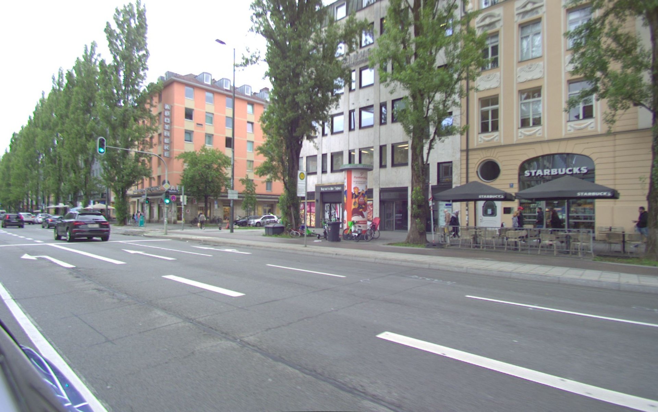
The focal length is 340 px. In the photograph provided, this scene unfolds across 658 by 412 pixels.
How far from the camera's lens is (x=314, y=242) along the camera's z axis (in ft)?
58.3

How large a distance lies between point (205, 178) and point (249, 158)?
13.5 meters

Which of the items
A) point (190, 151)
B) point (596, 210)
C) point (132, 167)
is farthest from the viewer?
point (190, 151)

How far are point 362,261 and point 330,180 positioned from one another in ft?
63.0

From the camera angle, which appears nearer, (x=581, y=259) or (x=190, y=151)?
(x=581, y=259)

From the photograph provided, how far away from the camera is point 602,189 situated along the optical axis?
1158cm

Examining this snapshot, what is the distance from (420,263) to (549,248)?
24.8ft

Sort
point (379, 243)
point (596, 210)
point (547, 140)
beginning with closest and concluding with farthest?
point (379, 243)
point (596, 210)
point (547, 140)

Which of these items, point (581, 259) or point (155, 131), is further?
point (155, 131)

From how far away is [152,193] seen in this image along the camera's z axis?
44.7 meters

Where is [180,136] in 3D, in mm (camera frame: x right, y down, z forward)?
(-19003, -8734, 45259)

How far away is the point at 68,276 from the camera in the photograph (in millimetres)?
7733

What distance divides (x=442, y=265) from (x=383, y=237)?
11794 mm

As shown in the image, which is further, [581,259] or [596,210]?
[596,210]

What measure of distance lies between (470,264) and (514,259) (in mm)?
2044

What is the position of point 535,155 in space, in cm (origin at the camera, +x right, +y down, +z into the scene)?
(1234, -283, 1994)

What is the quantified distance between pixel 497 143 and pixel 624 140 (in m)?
6.03

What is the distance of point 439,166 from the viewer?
23.9 m

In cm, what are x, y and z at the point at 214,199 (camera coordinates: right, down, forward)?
(-1394, -70, 4371)

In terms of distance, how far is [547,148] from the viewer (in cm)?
1958

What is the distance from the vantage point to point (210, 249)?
15.2 meters

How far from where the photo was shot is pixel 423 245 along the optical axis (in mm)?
15600

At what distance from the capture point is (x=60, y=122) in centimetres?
5739
